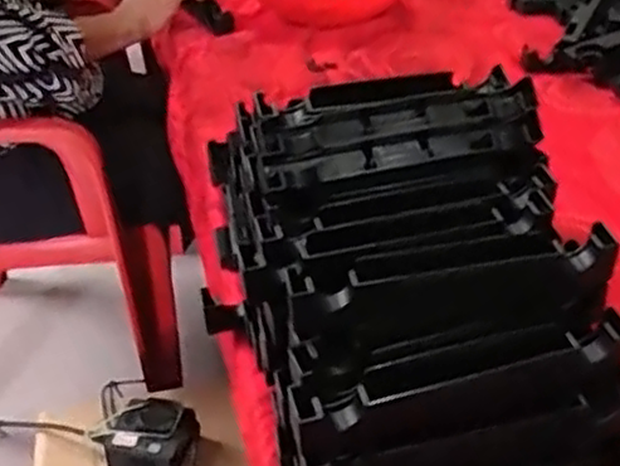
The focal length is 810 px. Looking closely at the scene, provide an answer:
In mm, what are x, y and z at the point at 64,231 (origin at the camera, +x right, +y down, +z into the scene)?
(-303, -3, 1035)

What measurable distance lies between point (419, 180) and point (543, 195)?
0.270 feet

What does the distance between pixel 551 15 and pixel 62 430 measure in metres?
0.852

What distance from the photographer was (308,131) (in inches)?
22.15

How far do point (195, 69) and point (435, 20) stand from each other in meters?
0.418

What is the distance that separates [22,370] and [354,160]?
1111mm

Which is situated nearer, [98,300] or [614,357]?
[614,357]

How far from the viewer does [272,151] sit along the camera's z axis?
0.555 m

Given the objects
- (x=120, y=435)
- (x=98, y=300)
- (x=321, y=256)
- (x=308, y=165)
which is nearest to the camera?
(x=321, y=256)

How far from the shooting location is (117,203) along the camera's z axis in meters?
1.211

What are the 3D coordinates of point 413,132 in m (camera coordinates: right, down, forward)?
(0.073, -0.071, 0.568)

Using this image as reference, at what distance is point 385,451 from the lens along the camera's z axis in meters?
0.436

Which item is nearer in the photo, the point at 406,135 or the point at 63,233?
the point at 406,135

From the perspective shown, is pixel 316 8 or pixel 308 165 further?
pixel 316 8

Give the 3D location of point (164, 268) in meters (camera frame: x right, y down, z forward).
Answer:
(-0.188, 0.046, 1.074)

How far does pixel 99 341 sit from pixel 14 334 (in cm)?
14.5

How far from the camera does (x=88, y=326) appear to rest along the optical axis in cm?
147.9

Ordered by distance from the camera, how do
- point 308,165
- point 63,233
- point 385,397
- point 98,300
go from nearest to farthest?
point 385,397, point 308,165, point 63,233, point 98,300

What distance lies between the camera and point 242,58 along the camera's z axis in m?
1.030

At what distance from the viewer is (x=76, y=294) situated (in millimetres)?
1471

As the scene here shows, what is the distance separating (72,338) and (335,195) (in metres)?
1.069

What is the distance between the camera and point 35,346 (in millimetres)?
1479

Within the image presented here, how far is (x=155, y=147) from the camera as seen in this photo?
1.208 meters
